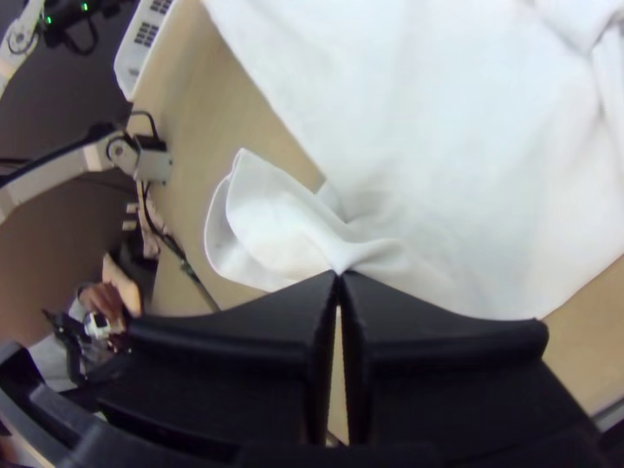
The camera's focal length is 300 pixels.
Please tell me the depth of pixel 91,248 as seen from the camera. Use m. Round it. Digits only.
1.71
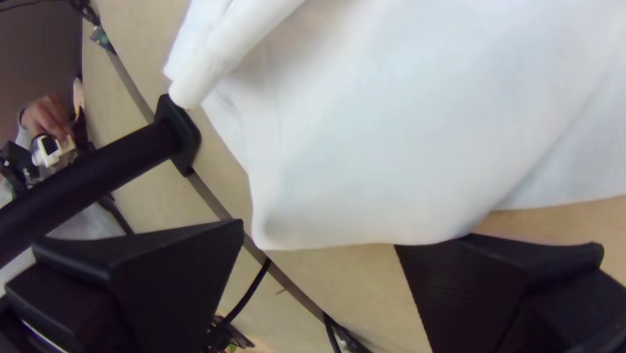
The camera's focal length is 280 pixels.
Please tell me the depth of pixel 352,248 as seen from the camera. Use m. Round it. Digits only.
0.14
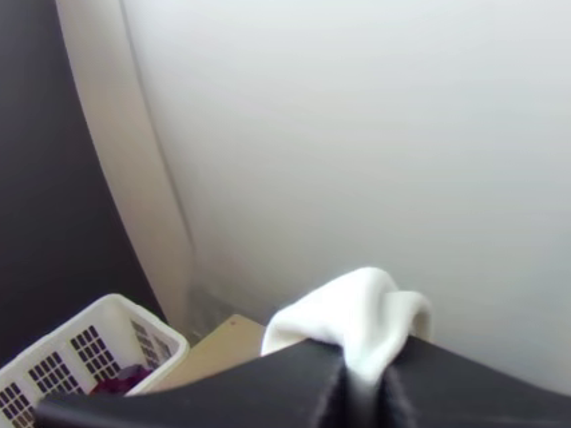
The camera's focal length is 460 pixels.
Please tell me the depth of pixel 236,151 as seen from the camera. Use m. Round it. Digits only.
0.93
